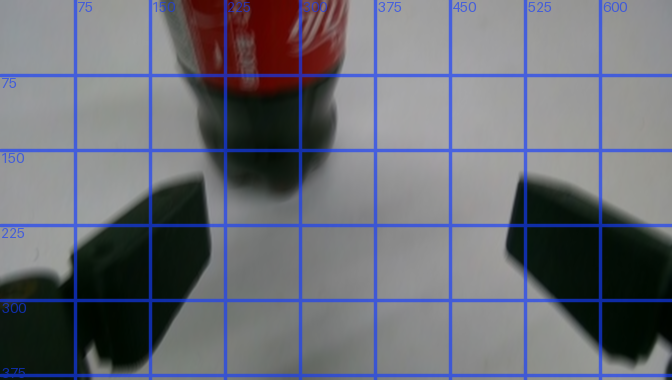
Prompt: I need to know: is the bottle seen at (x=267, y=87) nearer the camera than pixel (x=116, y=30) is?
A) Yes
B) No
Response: A

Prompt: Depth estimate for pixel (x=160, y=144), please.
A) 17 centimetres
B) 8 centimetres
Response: A

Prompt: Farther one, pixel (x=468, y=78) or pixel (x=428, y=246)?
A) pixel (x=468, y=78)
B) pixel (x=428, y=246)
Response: A

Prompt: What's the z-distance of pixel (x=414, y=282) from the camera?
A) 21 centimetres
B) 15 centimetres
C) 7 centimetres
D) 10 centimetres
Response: B

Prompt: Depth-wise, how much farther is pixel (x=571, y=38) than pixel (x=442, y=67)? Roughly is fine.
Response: 4 centimetres

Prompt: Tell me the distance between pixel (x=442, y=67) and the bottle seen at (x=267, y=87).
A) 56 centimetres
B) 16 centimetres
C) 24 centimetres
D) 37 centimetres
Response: B

